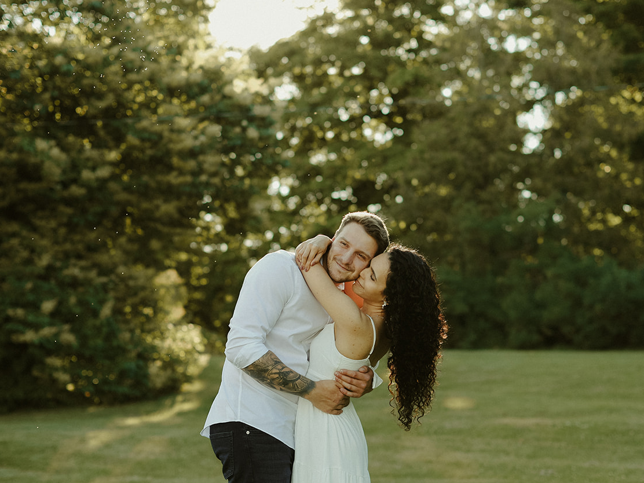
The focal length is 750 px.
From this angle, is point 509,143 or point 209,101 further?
point 509,143

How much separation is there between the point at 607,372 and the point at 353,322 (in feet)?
41.1

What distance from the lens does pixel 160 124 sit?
1253 centimetres

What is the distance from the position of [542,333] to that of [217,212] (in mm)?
11409

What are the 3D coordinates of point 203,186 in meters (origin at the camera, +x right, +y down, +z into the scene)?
(-2.04, -0.94, 13.00)

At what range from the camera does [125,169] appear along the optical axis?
1304 cm

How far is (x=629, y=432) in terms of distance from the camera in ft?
30.9

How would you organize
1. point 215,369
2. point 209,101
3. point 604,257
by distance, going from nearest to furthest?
point 209,101, point 215,369, point 604,257

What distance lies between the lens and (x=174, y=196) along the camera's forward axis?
516 inches

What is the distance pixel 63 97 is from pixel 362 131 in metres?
16.7

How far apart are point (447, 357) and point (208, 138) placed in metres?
8.27

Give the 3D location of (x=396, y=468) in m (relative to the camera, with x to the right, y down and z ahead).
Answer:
(0.83, 2.51, 8.16)

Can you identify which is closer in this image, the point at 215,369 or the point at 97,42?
the point at 97,42

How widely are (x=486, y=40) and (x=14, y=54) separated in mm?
17495

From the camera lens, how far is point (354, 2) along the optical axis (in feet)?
85.7

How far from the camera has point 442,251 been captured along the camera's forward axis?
2354 cm

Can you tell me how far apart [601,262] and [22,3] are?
17727 millimetres

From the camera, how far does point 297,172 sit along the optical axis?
83.9 feet

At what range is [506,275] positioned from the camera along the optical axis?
72.8 feet

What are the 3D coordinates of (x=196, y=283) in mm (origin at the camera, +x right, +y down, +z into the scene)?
(-3775, 1270, 22669)

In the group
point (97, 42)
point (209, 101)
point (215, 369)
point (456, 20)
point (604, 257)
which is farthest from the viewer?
point (456, 20)

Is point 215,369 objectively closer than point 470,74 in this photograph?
Yes

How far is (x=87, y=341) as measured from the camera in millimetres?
12296
